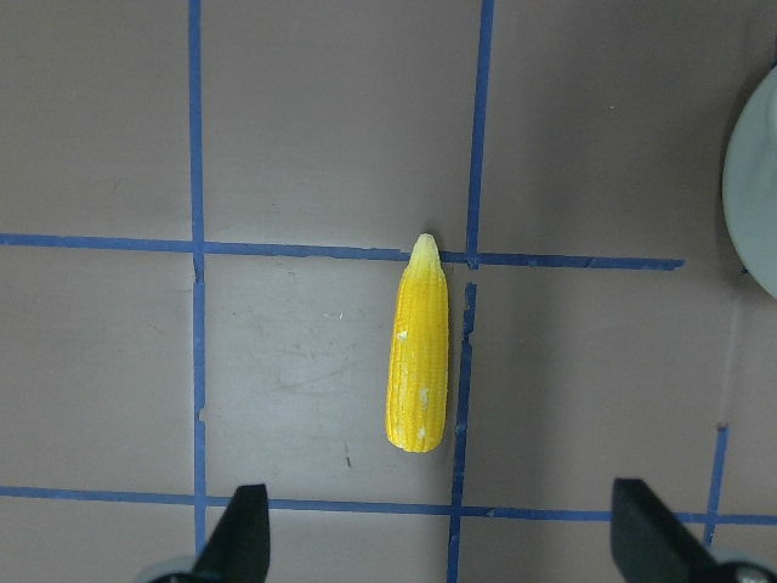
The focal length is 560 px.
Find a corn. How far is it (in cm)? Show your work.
Pixel: (417, 394)
Edges: (412, 451), (427, 235)
Size in pixels = √((427 − 412)² + (451 − 235)²) = 217 px
Actual size ≈ 17.8 cm
Distance from the camera = focal length × actual size ÷ size in pixels = 560 × 17.8 ÷ 217 = 45.9 cm
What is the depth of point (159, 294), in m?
0.493
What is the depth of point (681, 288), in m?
0.489
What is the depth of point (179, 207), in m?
0.480
